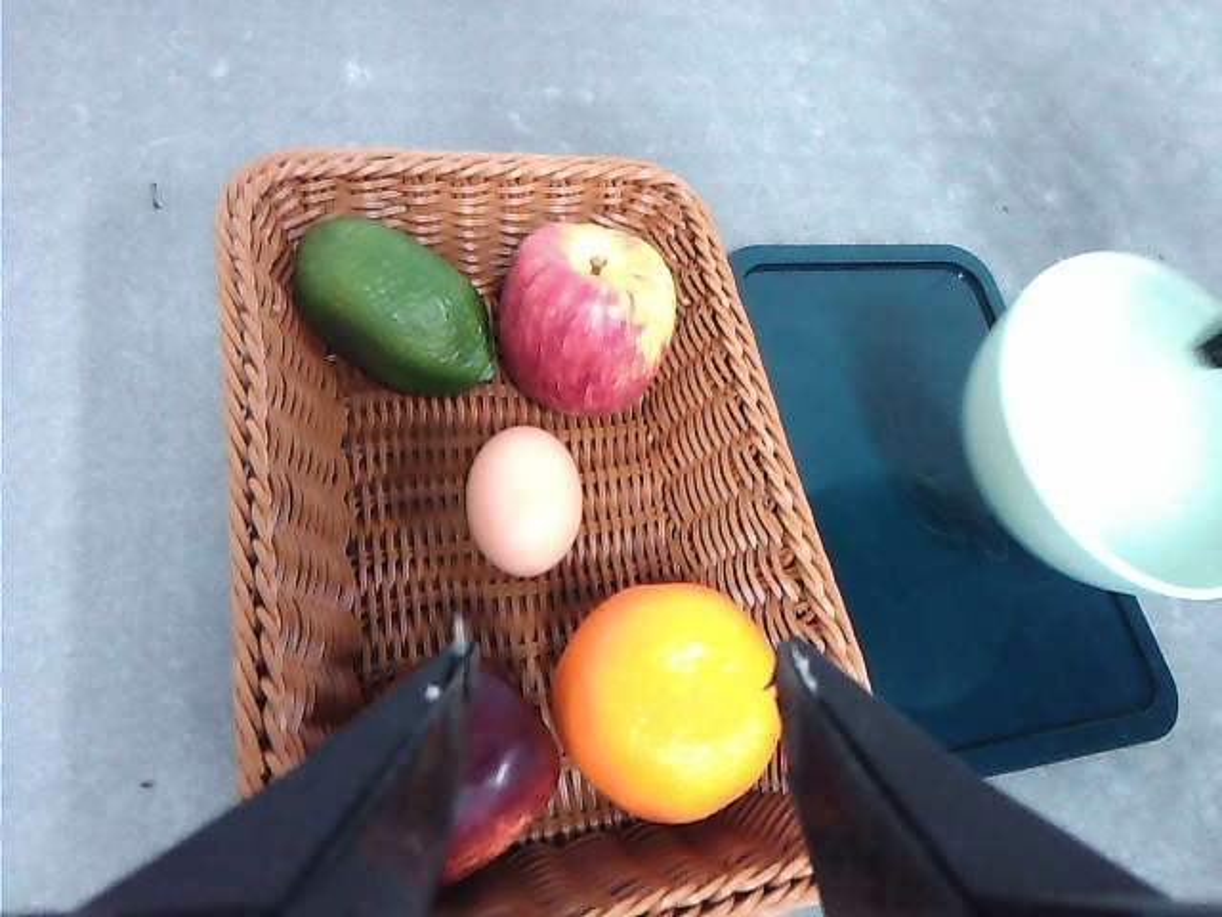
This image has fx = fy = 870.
Question: Would a block dropped immediately to the image-left of the green avocado crowd the space between the green avocado and the orange @ (669, 721)?
Answer: No

Question: If the green avocado were pushed sideways toward the image's nearest edge, would it go left or right?
Answer: Left

